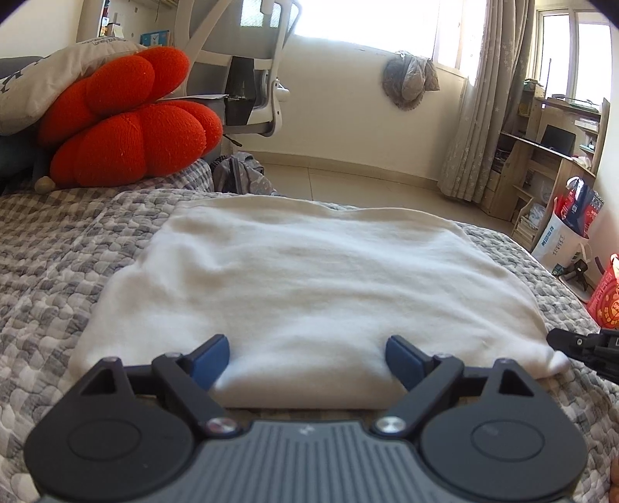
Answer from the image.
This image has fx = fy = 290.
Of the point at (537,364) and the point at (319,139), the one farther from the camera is the point at (319,139).
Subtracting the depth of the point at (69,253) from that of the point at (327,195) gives 146.5 centimeters.
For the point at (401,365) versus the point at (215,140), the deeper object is the point at (215,140).
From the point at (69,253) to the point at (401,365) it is 29.8 centimeters.
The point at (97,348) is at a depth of 12.2 centimeters.
